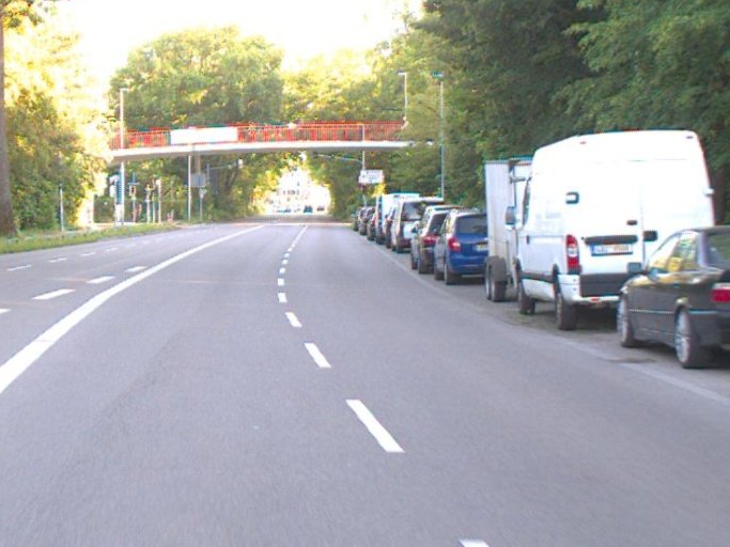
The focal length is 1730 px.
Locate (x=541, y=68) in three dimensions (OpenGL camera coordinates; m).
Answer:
(4.07, 4.56, -40.70)

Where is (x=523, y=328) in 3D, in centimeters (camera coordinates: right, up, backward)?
(212, -71, -2380)

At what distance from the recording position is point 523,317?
85.1 ft

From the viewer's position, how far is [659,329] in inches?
749

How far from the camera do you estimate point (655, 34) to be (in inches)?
1047

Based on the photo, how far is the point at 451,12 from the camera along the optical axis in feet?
146

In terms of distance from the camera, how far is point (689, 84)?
92.1ft

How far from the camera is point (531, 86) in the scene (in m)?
40.1

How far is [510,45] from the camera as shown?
40799 mm

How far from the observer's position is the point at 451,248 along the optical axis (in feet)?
119

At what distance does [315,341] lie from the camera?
67.4 feet
